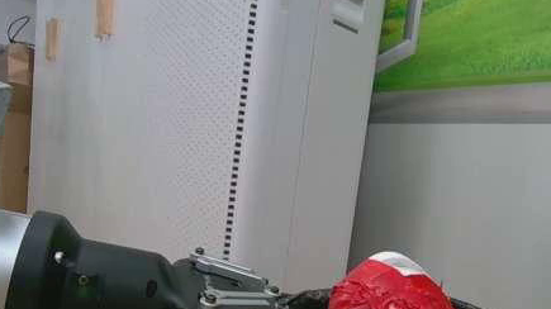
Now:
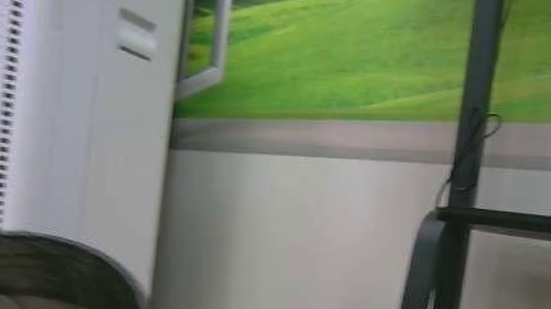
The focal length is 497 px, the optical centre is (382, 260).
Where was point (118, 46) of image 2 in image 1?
[333, 20]
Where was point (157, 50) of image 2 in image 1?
[364, 22]
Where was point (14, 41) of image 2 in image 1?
[252, 23]
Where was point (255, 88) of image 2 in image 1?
[449, 56]
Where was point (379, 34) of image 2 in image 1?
out of view
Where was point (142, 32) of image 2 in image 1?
[352, 5]
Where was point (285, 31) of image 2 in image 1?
out of view
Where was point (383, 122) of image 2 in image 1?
out of view
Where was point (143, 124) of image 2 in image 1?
[350, 96]
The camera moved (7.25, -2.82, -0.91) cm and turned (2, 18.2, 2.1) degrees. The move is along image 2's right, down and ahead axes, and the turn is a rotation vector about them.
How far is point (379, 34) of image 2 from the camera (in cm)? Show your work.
Match in image 1: out of view, so can't triangulate
Depth by eye ≈ 106.2 cm
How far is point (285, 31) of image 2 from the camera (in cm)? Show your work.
Match in image 1: out of view, so can't triangulate
Depth by eye ≈ 118.4 cm
